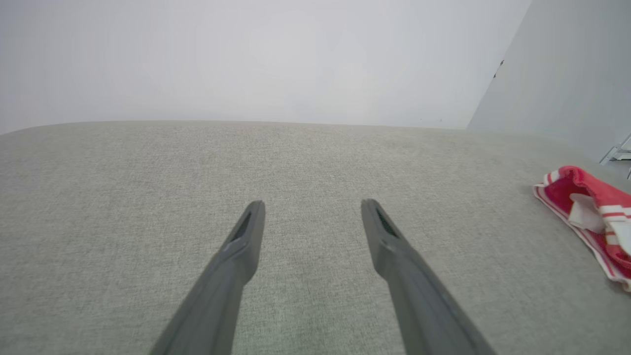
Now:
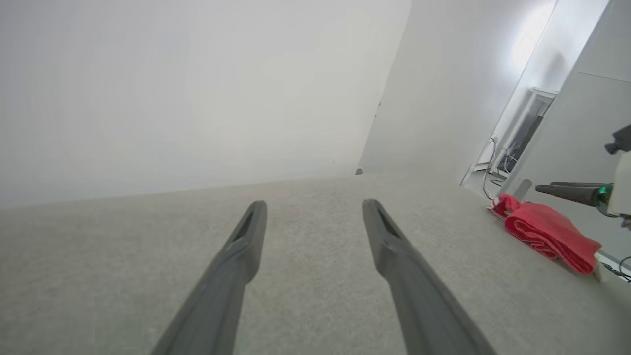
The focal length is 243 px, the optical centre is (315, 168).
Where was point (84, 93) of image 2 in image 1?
[264, 49]
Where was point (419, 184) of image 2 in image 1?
[533, 141]
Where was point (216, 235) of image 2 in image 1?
[356, 143]
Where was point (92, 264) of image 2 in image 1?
[291, 144]
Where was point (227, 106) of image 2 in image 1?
[355, 61]
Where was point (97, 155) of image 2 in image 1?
[266, 95]
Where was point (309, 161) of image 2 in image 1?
[417, 117]
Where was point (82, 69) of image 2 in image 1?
[266, 31]
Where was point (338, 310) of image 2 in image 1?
[445, 192]
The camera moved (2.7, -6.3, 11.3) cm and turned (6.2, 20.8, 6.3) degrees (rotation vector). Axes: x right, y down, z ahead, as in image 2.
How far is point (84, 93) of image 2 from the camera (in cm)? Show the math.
In image 1: (264, 49)
Lens distortion: too large to triangulate
Estimated depth: about 32.3 cm
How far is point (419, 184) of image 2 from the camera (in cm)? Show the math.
In image 1: (533, 141)
Lens distortion: too large to triangulate
Estimated depth: about 46.5 cm
